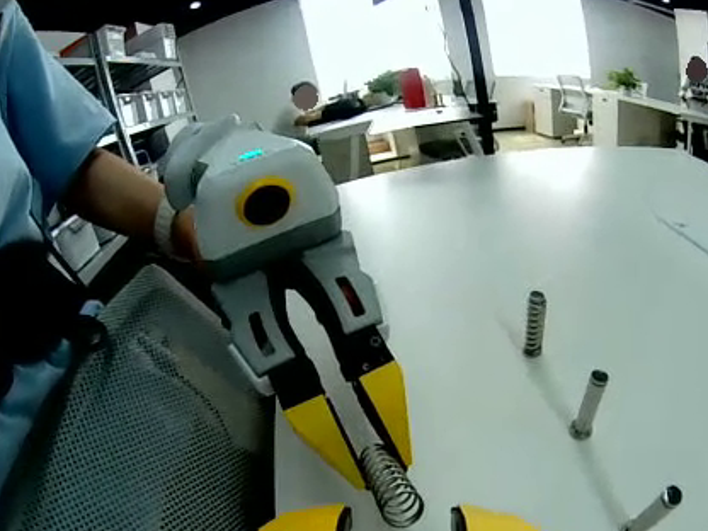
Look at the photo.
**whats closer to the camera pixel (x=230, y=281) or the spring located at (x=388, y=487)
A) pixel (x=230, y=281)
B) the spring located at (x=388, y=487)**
B

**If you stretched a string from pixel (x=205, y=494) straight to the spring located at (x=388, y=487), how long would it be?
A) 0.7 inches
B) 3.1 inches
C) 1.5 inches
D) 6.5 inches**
D

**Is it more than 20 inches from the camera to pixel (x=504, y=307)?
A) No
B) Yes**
A

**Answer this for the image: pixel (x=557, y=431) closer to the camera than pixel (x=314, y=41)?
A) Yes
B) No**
A

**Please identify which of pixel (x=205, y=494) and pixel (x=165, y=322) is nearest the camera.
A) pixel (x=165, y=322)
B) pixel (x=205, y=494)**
B

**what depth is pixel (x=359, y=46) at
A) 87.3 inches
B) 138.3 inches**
B

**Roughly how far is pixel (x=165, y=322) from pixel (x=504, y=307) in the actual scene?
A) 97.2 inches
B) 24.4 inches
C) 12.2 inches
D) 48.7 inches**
C

